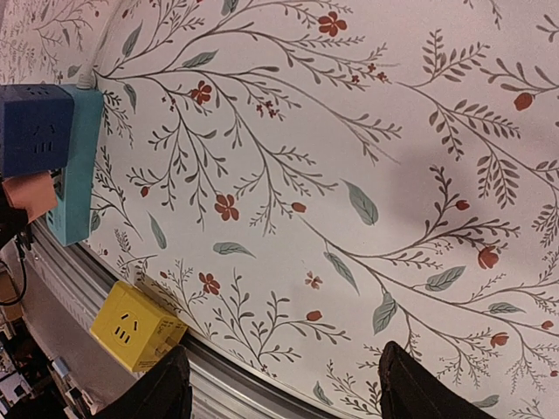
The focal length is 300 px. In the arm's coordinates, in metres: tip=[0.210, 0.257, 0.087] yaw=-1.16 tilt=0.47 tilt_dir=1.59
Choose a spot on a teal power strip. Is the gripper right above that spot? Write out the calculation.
Teal power strip: pixel (68, 218)
Where the gripper would land: (343, 268)
Error right in the picture ≈ -0.253 m
Error up in the picture ≈ 0.008 m
Picture right, in the arm's axes = (cos(yaw), sin(yaw)) = (cos(-1.16), sin(-1.16)) = (0.399, -0.917)
Picture up, in the arm's axes = (-sin(yaw), cos(yaw)) = (0.917, 0.399)
Move = error right × picture right + error up × picture up = -0.253 × (0.399, -0.917) + 0.008 × (0.917, 0.399) = (-0.094, 0.235) m
Target = tip + move = (0.210, 0.257) + (-0.094, 0.235) = (0.116, 0.492) m
Distance to move = √((-0.094)² + 0.235²) = 0.253 m
Lined up (within 0.02 m)? 0.253 ≥ 0.02, so no
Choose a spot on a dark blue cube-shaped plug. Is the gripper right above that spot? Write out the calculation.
Dark blue cube-shaped plug: pixel (36, 111)
Where the gripper would land: (343, 268)
Error right in the picture ≈ -0.190 m
Error up in the picture ≈ 0.105 m
Picture right, in the arm's axes = (cos(yaw), sin(yaw)) = (cos(-1.16), sin(-1.16)) = (0.399, -0.917)
Picture up, in the arm's axes = (-sin(yaw), cos(yaw)) = (0.917, 0.399)
Move = error right × picture right + error up × picture up = -0.190 × (0.399, -0.917) + 0.105 × (0.917, 0.399) = (0.020, 0.216) m
Target = tip + move = (0.210, 0.257) + (0.020, 0.216) = (0.230, 0.473) m
Distance to move = √(0.020² + 0.216²) = 0.217 m
Lined up (within 0.02 m)? 0.217 ≥ 0.02, so no
